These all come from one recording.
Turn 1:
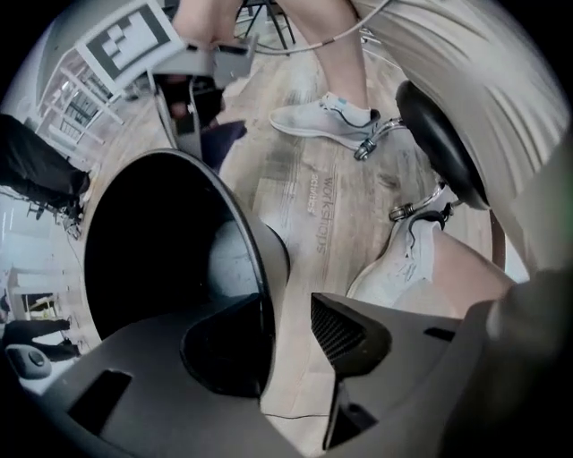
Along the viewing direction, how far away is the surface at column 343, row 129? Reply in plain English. It's about 286 mm away.
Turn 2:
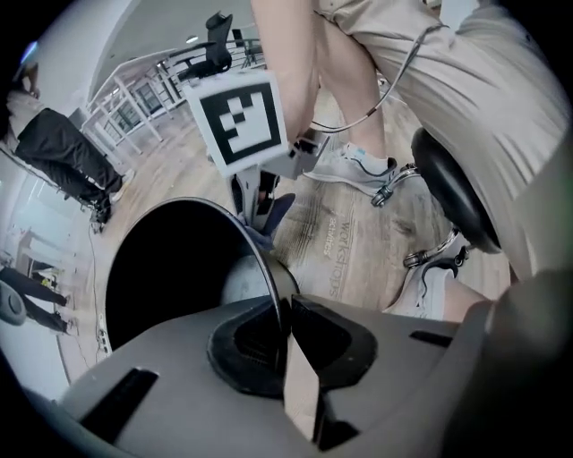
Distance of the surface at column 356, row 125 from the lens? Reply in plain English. Depth: 252 mm.
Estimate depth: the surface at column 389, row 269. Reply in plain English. Maybe 290 mm.
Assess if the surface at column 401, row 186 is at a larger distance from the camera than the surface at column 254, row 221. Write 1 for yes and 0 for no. 1
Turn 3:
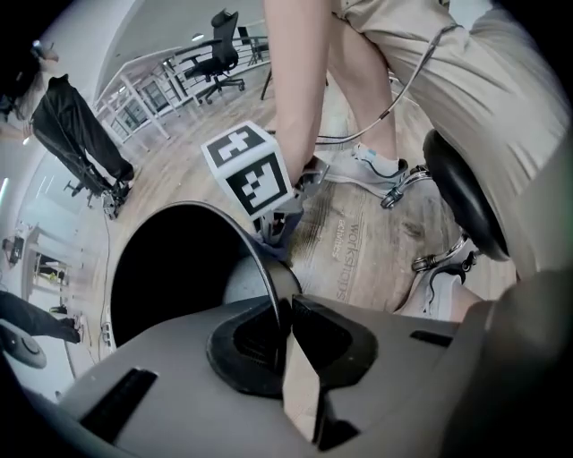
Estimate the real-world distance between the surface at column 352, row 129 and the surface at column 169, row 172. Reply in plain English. I get 989 mm.
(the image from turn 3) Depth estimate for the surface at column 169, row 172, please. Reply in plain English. Looks like 594 mm.
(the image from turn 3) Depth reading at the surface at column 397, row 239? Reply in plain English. I'd say 307 mm.
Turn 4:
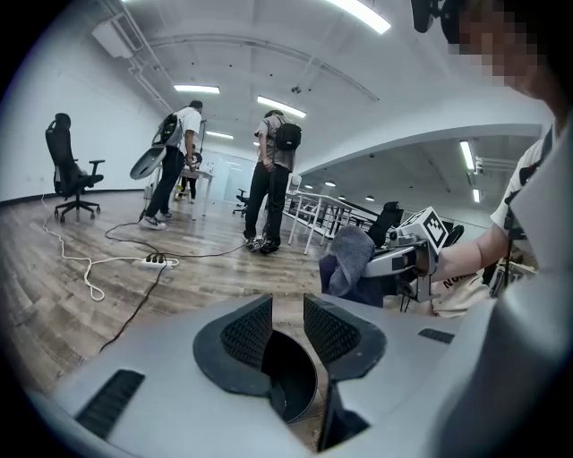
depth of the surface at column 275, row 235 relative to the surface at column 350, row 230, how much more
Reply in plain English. I'd say 1282 mm.
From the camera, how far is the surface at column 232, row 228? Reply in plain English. The camera is 2094 mm from the surface at column 232, row 228.
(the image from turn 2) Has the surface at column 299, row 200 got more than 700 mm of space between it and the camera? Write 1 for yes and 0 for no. 0
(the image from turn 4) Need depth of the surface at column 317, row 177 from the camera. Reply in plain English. That's 4961 mm.
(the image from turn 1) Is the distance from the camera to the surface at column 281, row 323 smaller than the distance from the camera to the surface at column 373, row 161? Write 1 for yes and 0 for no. 1
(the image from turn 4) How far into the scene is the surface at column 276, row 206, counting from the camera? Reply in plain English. Around 1459 mm.
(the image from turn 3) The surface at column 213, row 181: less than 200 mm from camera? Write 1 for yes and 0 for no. 0
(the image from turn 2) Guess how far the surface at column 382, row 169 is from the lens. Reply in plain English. 299 mm or so.
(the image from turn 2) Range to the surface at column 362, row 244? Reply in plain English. Close to 323 mm.
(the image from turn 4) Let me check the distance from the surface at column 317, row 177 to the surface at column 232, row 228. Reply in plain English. It's about 4011 mm.
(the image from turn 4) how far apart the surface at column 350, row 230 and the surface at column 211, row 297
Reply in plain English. Looks like 746 mm.
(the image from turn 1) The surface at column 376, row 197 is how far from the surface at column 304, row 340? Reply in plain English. Somewhere around 405 mm.
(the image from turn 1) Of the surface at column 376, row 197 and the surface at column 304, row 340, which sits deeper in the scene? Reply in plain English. It's the surface at column 376, row 197.
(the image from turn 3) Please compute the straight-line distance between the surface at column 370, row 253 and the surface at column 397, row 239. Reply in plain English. Roughly 96 mm.
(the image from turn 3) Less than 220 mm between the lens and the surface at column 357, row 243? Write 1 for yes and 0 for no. 0
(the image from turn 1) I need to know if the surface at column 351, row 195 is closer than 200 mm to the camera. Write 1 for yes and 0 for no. 0
